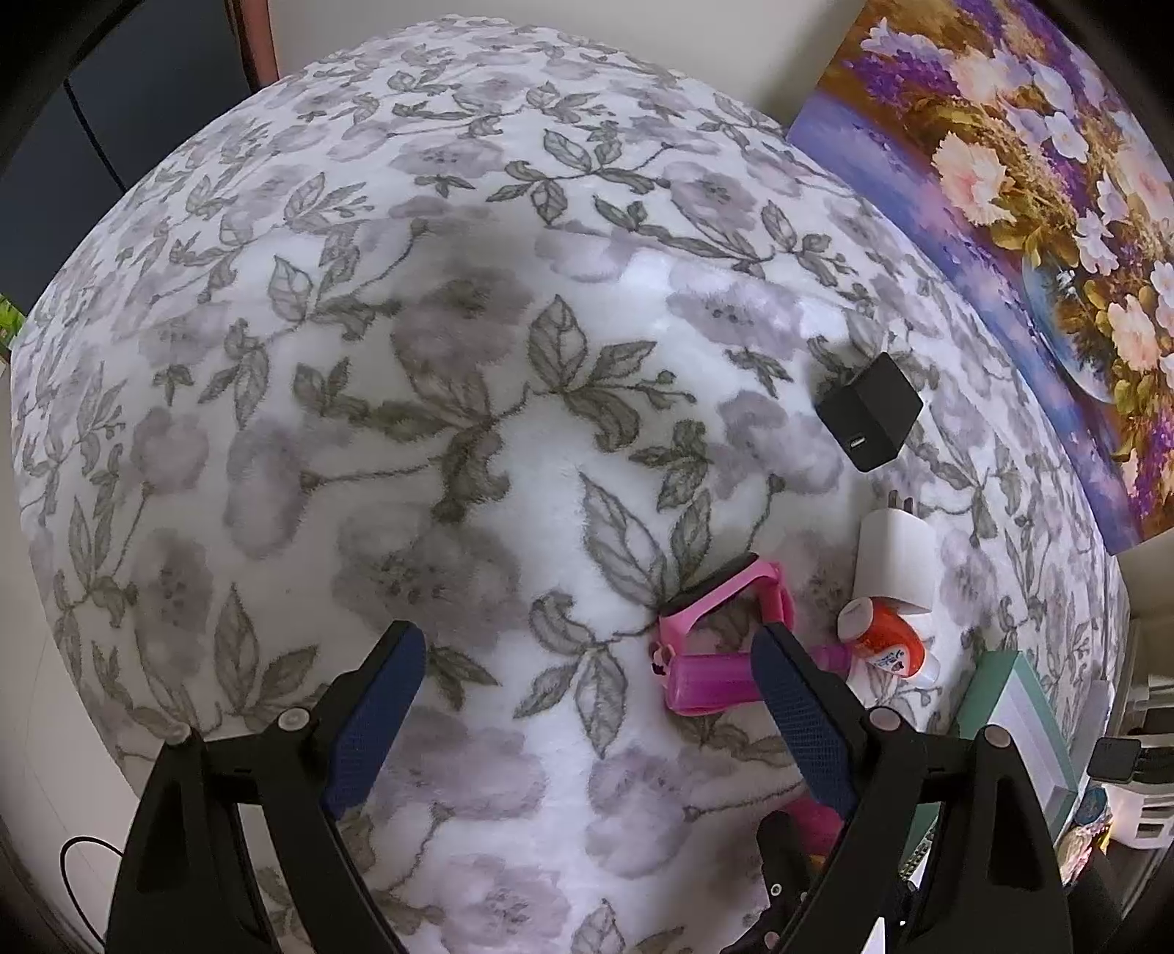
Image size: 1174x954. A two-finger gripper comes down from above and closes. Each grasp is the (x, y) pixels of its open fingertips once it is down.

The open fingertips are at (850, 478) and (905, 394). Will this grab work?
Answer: Yes

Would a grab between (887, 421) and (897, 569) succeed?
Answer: No

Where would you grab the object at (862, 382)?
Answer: [[853, 350], [872, 487]]

